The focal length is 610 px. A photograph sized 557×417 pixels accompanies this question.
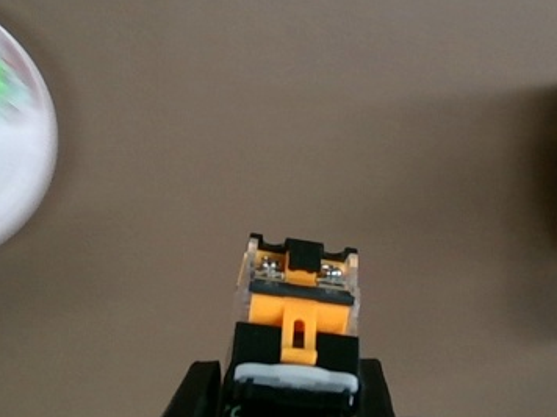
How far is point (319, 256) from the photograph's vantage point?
0.148 m

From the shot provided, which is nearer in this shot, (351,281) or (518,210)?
(351,281)

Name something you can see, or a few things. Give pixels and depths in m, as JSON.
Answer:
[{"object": "switch", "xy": [296, 297], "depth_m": 0.138}]

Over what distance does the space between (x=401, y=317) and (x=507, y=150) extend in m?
0.176

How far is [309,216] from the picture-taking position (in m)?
0.491

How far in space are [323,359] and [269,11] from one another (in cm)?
35.7

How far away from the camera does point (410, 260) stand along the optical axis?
1.725 ft

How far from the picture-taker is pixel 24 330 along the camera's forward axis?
0.460 m

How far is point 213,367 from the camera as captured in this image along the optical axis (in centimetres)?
16.2

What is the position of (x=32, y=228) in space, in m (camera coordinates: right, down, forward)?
(-0.172, 0.014, 0.442)

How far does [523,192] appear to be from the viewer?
1.760 feet

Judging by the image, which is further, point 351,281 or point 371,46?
point 371,46

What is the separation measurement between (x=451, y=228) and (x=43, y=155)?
334mm

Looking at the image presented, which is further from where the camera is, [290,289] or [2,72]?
[2,72]

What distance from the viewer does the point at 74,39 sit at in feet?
1.358

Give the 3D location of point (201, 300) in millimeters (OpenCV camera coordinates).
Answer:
(-60, 72, 488)

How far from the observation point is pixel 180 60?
0.434 metres

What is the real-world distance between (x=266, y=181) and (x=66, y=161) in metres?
0.145
